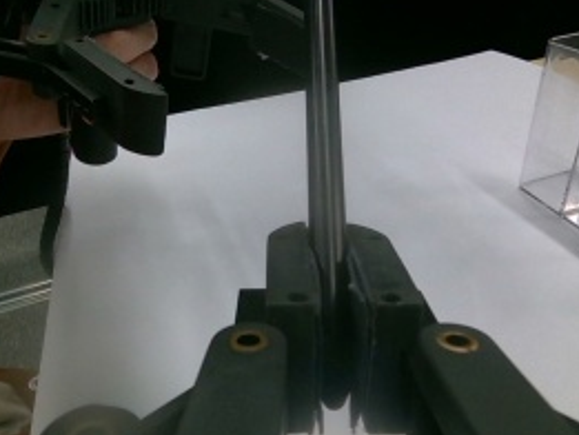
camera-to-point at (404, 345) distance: 7.2cm
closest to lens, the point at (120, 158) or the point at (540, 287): the point at (540, 287)
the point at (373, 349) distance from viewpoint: 7.2cm
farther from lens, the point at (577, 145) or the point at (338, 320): the point at (577, 145)
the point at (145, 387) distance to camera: 22.8cm
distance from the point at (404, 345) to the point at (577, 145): 26.1cm
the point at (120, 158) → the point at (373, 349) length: 41.1cm
